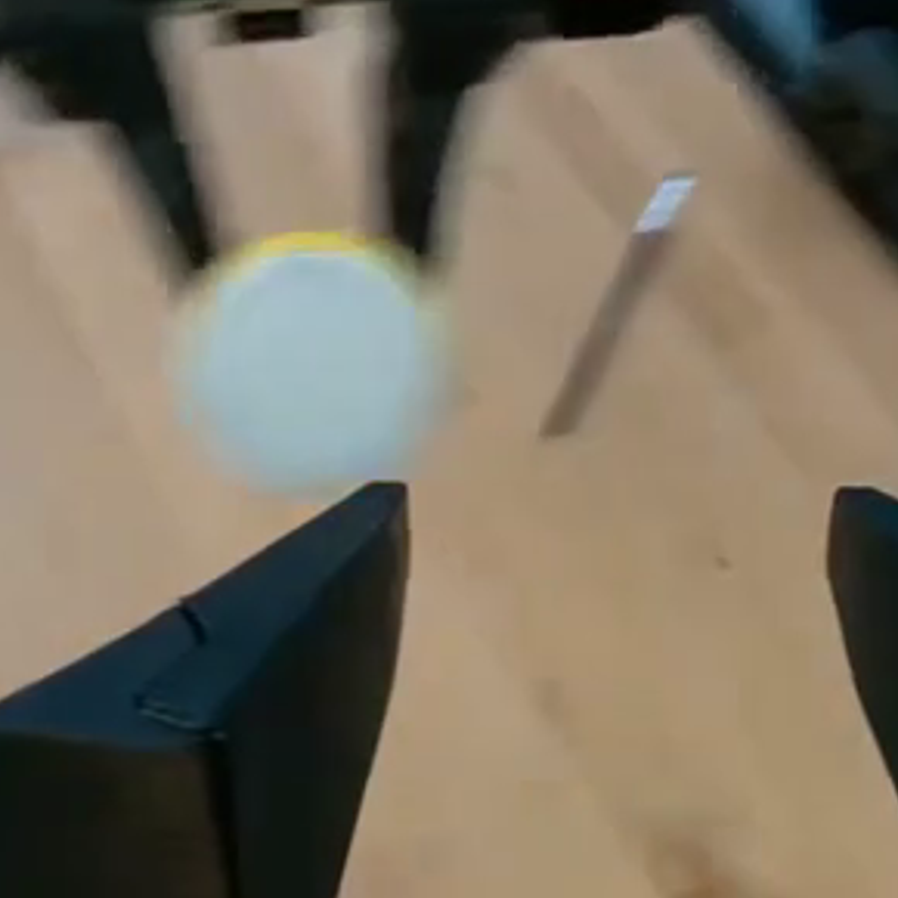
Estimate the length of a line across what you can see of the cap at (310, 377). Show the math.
Actual span ≈ 2.8 cm
Edges: (302, 232), (317, 495)
Span in the image = √((317 - 302)² + (495 - 232)²) = 263 px
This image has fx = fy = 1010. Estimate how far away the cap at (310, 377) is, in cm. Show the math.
Depth = focal length × actual span / span in the image = 1010 × 2.8 / 263 = 10.8 cm
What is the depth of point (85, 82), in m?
0.167
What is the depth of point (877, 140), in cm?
42.5
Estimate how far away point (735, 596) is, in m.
0.406
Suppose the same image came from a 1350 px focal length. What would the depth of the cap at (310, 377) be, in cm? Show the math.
Depth = focal length × actual span / span in the image = 1350 × 2.8 / 263 = 14.4 cm
